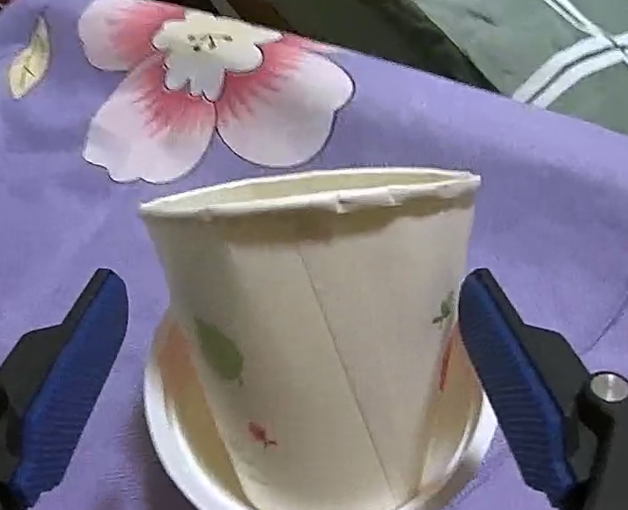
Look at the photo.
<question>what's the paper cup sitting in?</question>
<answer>in a round white-rimmed dish</answer>
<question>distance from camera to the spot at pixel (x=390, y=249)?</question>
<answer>11.0 centimeters</answer>
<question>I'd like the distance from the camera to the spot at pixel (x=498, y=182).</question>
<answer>20.5 centimeters</answer>
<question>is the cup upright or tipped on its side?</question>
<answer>The cup is upright.</answer>
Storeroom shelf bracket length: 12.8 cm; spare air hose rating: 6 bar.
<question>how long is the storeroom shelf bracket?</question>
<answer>The storeroom shelf bracket is 12.8 cm long.</answer>
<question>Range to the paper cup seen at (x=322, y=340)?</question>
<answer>11.1 centimeters</answer>
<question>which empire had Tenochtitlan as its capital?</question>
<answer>the Aztec Empire</answer>
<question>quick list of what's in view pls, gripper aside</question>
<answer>A paper cup, a round dish with a white rim, a purple floral cloth and a green cloth with white stripes.</answer>
